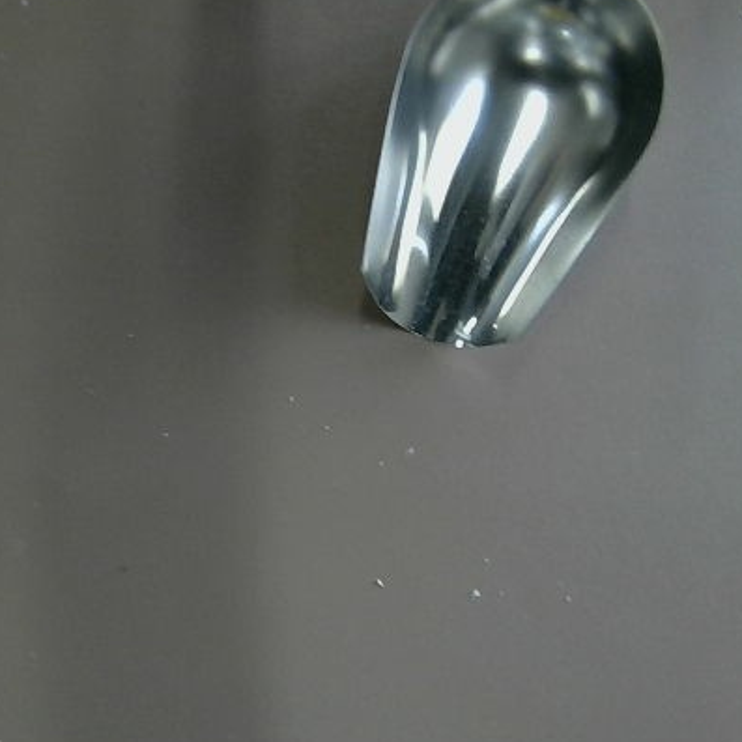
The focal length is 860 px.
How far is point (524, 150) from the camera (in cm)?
33.2
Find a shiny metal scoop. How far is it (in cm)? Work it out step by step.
Pixel: (527, 98)
Endpoints: (394, 100), (642, 152)
Span in the image = sqrt((642 - 394)^2 + (152 - 100)^2) = 253 px
True span ≈ 9.5 cm
Depth = focal length * true span / span in the image = 860 * 9.5 / 253 = 32.3 cm
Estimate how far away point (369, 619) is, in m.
0.36
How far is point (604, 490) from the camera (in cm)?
35.6
